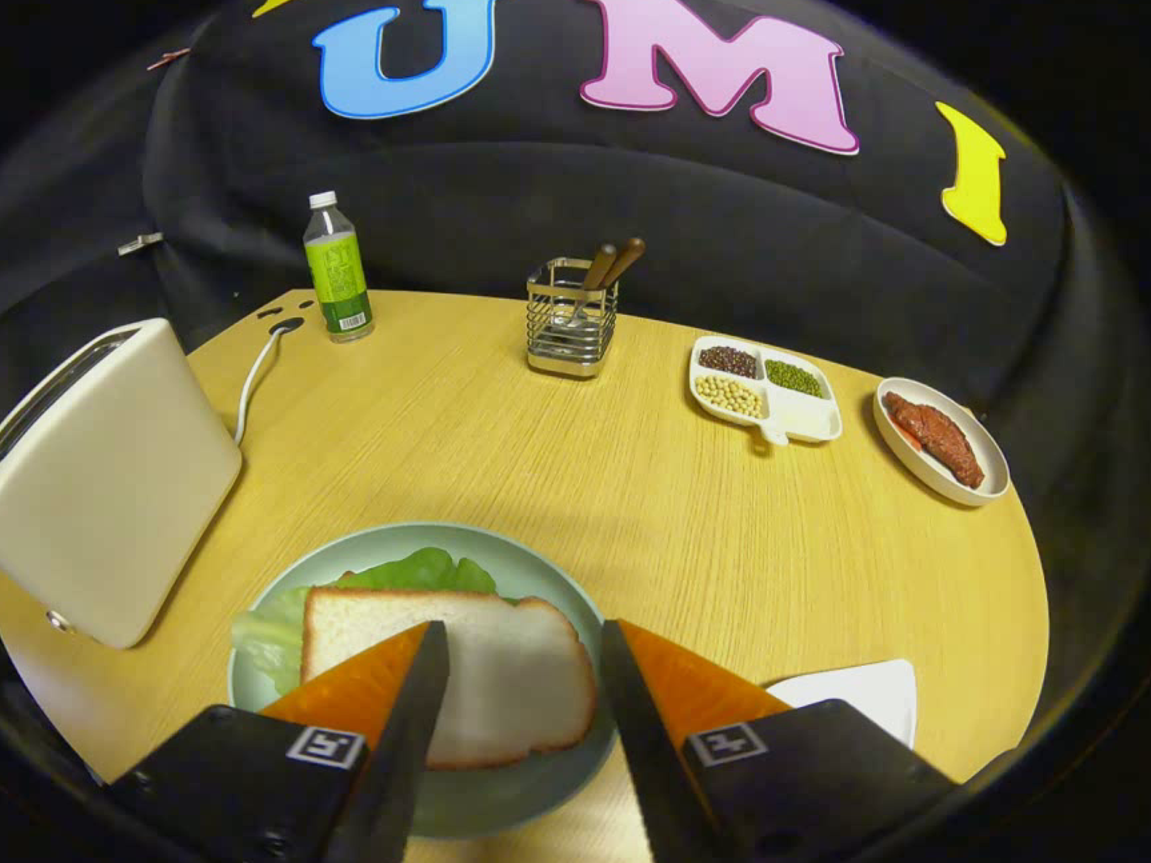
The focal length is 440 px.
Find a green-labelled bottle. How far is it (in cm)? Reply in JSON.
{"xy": [334, 246], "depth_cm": 39.5}
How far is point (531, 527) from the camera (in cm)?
27.8
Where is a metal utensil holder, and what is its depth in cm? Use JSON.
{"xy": [564, 343], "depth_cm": 41.1}
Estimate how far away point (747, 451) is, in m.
0.338
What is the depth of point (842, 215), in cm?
36.5
